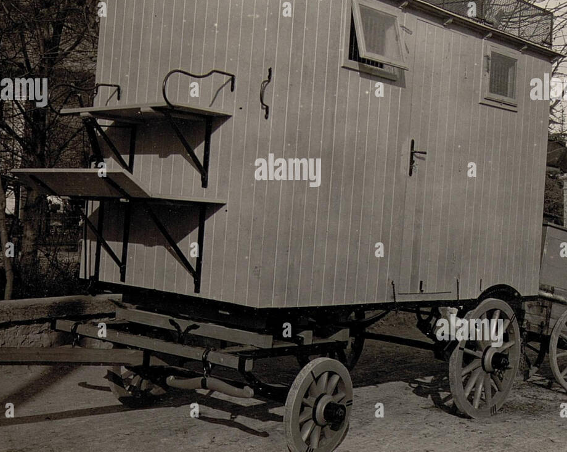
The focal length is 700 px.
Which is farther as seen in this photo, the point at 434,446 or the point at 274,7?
the point at 434,446

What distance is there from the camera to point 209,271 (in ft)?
19.5

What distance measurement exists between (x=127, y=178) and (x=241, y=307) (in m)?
1.42

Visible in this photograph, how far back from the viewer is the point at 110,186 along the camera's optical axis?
577cm

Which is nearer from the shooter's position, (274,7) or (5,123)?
(274,7)

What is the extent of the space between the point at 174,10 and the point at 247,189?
1859 mm

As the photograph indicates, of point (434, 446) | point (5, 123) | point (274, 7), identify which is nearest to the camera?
point (274, 7)

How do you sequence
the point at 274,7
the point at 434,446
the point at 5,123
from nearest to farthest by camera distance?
the point at 274,7
the point at 434,446
the point at 5,123

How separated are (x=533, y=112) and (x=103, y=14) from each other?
518 centimetres

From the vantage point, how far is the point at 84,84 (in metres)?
11.7

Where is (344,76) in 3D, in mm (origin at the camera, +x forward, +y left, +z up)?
(6177, -540, 1326)

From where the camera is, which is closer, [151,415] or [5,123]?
[151,415]

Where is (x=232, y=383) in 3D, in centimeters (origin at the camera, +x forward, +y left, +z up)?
(636, 46, -142)

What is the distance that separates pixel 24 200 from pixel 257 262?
7278 mm

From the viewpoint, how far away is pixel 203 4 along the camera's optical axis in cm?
599

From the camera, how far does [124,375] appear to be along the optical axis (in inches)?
294

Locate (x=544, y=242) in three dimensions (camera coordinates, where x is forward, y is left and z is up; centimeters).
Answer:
(881, -329, -20)

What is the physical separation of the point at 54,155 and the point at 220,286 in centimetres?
661

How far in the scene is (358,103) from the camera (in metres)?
6.34

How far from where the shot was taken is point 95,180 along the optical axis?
576 centimetres

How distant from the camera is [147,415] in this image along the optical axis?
7201 millimetres

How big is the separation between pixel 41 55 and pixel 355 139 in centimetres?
670

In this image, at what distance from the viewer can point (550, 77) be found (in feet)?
29.5
